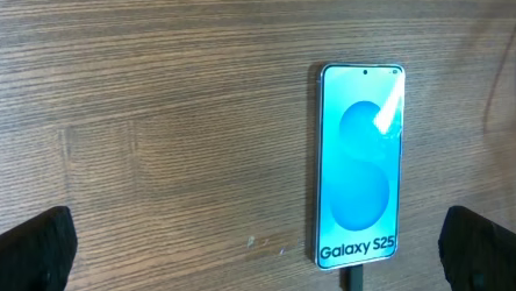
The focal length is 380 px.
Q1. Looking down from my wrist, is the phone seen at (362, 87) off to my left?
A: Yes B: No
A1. B

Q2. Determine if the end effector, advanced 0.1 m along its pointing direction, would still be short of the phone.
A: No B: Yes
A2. B

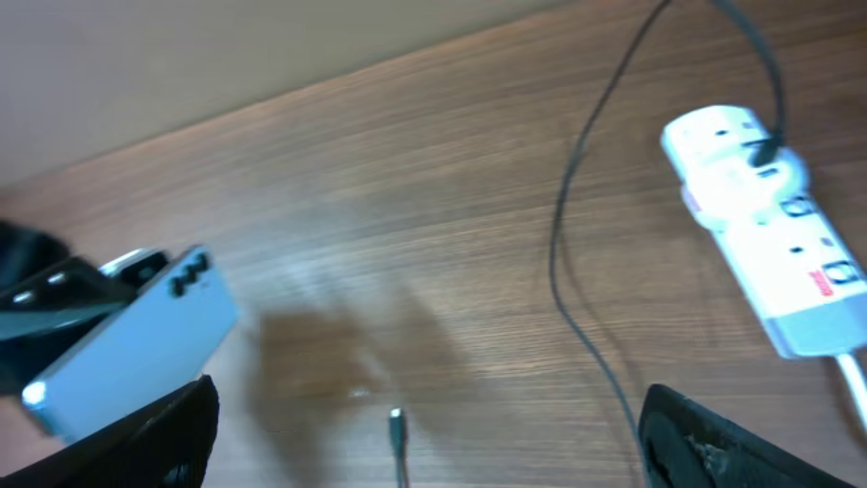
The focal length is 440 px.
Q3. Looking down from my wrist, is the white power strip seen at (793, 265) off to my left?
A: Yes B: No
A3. B

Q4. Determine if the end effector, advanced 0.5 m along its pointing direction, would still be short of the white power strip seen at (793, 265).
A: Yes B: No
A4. B

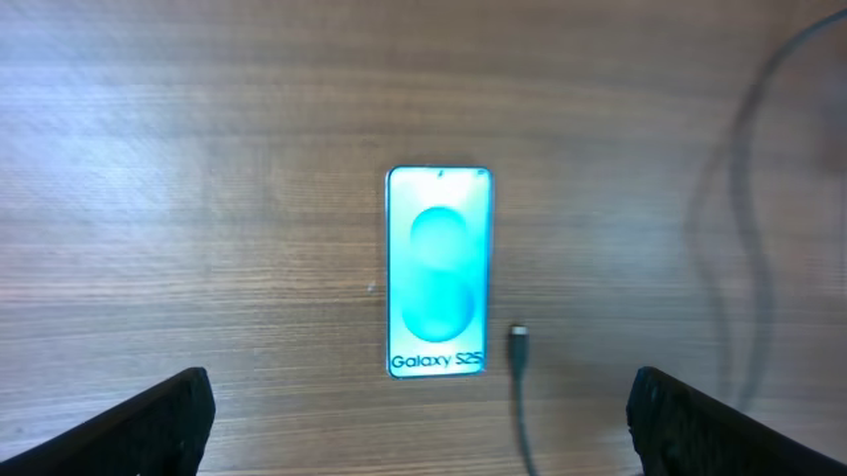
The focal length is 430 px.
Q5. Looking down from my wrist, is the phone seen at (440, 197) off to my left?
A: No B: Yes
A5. A

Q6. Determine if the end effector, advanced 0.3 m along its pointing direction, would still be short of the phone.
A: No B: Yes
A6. A

